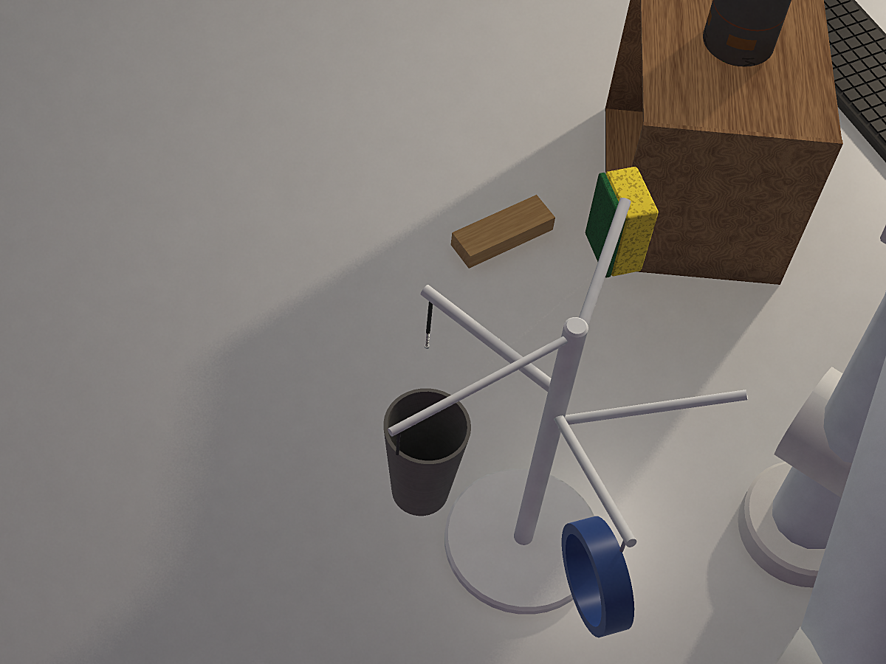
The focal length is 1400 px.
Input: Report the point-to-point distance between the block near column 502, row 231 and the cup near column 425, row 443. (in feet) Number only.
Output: 1.6
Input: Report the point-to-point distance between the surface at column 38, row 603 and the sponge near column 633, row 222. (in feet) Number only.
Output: 2.2
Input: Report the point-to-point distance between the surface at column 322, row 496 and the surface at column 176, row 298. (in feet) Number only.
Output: 1.0
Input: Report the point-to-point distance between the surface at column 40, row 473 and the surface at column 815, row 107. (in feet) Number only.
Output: 2.9
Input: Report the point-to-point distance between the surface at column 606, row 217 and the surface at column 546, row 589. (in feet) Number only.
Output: 1.2
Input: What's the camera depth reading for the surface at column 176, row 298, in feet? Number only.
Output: 5.1
